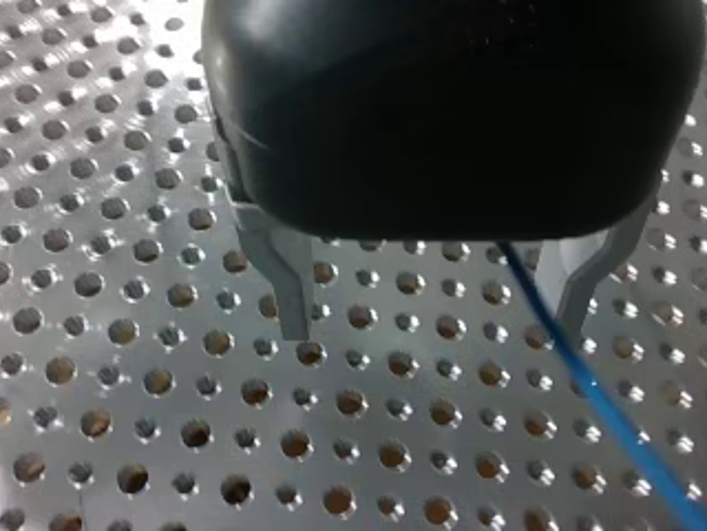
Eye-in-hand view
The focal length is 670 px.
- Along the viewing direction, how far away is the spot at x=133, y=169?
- 237 mm
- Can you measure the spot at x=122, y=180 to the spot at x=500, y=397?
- 145 mm
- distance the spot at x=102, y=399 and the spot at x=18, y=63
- 136 mm
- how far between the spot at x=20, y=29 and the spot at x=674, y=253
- 255 mm
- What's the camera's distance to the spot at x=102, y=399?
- 199 mm
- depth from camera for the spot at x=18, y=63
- 256 mm
